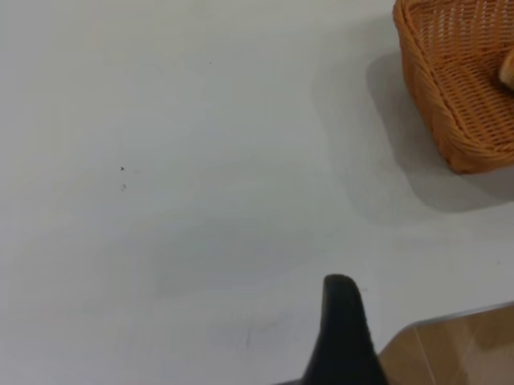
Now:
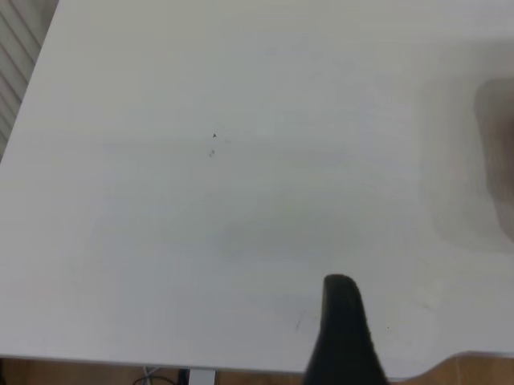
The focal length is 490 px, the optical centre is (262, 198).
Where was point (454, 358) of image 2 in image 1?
[401, 332]
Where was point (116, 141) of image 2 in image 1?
[15, 198]
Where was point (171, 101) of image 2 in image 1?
[66, 142]
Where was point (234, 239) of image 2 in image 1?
[165, 270]
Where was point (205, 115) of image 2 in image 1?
[106, 149]
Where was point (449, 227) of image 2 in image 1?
[369, 207]
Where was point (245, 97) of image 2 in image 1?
[144, 122]
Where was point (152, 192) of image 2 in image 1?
[66, 242]
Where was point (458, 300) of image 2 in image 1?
[393, 275]
